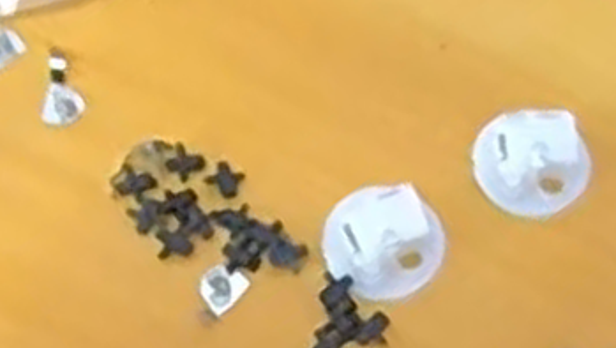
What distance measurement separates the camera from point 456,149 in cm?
38.7

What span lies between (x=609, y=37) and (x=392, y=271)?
0.338 feet

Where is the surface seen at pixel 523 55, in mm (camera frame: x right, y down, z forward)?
(65, -35, 403)

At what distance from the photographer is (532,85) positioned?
39.8 cm

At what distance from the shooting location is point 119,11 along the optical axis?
408mm

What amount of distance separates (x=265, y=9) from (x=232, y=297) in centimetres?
9.2

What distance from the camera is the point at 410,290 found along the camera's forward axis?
14.40 inches

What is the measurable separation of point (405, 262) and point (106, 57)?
0.110 meters

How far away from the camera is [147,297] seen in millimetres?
367

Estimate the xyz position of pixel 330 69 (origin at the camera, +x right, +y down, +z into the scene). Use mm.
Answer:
(7, -31, 400)

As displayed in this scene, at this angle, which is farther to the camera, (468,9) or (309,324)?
(468,9)

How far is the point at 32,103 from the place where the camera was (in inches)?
15.61

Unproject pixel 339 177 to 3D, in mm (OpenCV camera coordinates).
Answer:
(9, 1, 383)

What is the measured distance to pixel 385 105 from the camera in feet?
1.293

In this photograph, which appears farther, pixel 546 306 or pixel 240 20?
pixel 240 20

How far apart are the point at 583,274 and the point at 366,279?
61 mm

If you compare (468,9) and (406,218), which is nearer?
(406,218)

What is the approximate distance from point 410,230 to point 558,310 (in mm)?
47

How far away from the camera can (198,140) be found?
38.8 cm

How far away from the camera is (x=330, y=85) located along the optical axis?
15.63 inches

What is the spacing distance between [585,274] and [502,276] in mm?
24
